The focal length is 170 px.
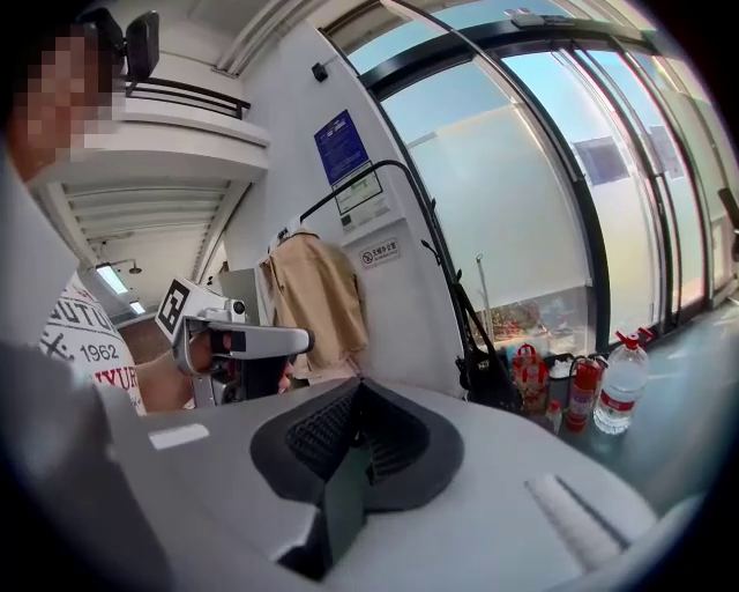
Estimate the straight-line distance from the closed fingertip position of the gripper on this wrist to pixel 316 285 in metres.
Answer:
0.855

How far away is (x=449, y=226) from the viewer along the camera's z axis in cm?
104.2

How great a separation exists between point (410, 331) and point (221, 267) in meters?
2.942

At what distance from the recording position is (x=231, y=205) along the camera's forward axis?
1.621 m

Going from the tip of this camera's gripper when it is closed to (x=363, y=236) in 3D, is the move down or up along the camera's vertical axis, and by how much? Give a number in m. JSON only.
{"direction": "up", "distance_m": 0.375}

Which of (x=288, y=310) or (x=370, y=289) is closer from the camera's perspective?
(x=288, y=310)

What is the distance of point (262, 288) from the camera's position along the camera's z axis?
31.41 inches

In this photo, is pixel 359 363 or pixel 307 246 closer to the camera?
pixel 307 246

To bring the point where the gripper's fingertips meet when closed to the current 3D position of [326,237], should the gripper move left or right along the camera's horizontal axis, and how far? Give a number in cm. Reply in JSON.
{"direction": "left", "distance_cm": 25.6}

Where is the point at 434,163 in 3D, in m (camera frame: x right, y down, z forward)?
(0.466, -0.881, 0.991)

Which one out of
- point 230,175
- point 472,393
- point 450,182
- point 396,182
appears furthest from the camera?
point 230,175

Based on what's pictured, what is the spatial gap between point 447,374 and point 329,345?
0.699 m

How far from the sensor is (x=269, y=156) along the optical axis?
1249 millimetres

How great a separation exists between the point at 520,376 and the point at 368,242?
1.229 meters

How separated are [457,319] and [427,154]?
113.2 cm

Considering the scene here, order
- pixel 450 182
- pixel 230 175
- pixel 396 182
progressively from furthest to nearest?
pixel 230 175 → pixel 450 182 → pixel 396 182

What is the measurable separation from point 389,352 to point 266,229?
4.804 feet

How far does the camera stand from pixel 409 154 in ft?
3.215

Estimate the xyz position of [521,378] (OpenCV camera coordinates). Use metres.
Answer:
(0.919, 0.512, 0.772)

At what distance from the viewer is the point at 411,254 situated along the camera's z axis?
905mm

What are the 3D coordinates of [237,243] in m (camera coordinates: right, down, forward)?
(-1.535, -0.583, 1.761)

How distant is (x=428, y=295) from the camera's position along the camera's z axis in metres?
0.901

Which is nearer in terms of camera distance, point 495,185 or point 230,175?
point 495,185

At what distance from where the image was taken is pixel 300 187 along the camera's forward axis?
1119mm

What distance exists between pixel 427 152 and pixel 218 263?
10.158 ft

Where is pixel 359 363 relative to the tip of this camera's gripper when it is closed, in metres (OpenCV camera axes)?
(-0.043, 0.471, 1.125)

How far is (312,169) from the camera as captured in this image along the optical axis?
1.039 m
